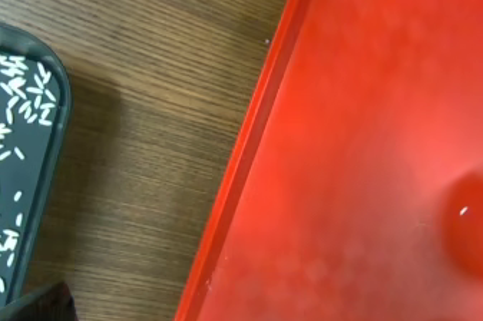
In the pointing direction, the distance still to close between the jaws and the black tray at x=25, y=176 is 11.0 cm.
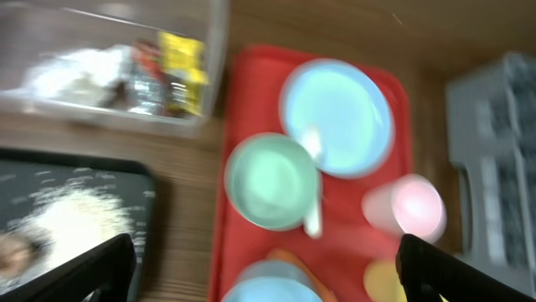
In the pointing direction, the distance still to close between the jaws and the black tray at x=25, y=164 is 21.0 cm.
